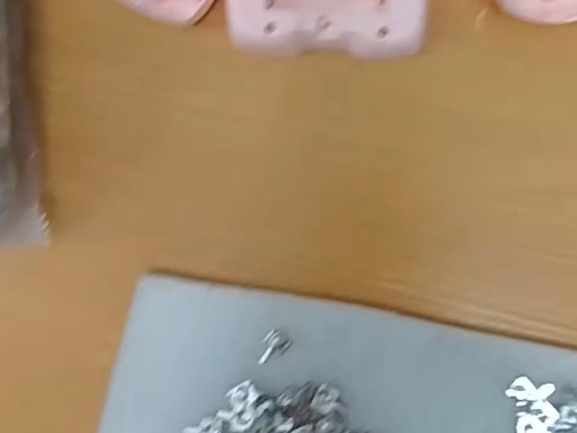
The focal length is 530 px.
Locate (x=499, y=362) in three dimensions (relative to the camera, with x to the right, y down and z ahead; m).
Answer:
(0.089, 0.060, 0.224)

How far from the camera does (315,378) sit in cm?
23.0

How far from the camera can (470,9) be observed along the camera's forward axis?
22.3 cm

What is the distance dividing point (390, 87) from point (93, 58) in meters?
0.132

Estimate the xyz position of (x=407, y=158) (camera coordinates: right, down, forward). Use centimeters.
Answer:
(5.3, -2.6, 22.8)

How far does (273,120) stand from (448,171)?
8.0 cm

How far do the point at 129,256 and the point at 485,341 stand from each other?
15.4 cm

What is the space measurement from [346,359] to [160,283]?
8.2 cm

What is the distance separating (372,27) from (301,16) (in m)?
0.030

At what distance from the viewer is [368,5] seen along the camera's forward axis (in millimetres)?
215

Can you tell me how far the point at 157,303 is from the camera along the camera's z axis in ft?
0.760

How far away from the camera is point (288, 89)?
0.228m

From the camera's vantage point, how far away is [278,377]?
0.230m

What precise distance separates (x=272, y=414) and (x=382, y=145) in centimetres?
11.8

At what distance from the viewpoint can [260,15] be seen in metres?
0.214

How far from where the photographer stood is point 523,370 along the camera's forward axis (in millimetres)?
223

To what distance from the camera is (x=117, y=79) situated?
0.780ft

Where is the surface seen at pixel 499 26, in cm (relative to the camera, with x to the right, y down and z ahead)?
(9.7, -8.7, 22.3)
